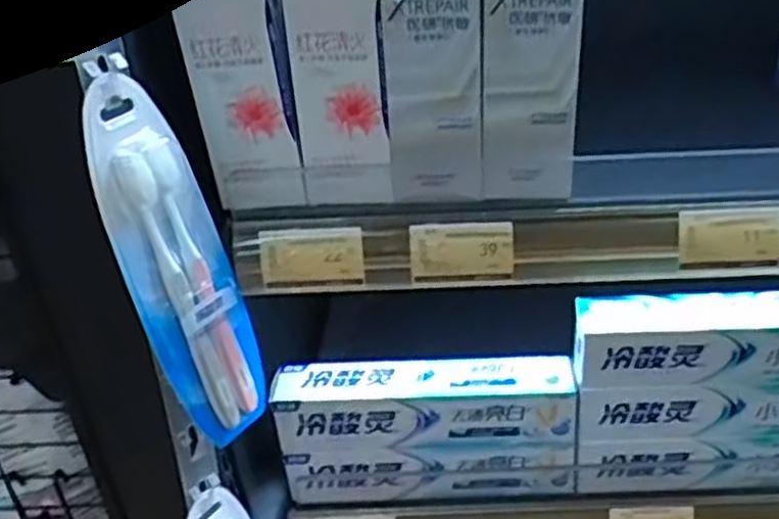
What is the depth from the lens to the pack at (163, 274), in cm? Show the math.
Edges: (90, 61), (240, 434)
Physical size across the line of sight ≈ 23.6 cm
Size in pixels = √((240 - 90)² + (434 - 61)²) = 402 px
Focal length ≈ 810 px
Depth = focal length · physical size / size in pixels = 810 · 23.6 / 402 = 47.6 cm
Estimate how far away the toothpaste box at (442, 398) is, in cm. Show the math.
Edges: (271, 409), (577, 396)
Physical size across the line of sight ≈ 23.7 cm
Size in pixels = √((577 - 271)² + (409 - 396)²) = 306 px
Depth = focal length · physical size / size in pixels = 810 · 23.7 / 306 = 62.7 cm
